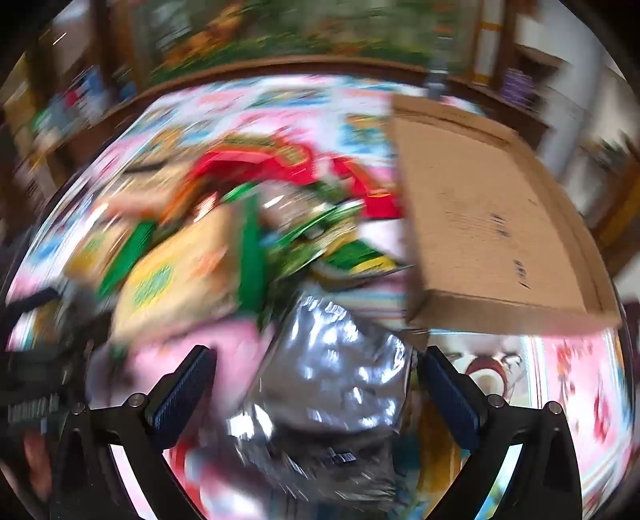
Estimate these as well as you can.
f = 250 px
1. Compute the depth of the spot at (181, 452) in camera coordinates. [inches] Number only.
3.3
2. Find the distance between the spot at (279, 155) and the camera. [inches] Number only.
4.7
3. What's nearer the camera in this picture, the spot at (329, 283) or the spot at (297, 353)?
spot at (297, 353)
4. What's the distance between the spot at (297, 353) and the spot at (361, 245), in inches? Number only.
2.3
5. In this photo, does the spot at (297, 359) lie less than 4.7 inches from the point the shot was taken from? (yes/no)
Yes
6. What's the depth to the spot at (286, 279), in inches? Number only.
4.4
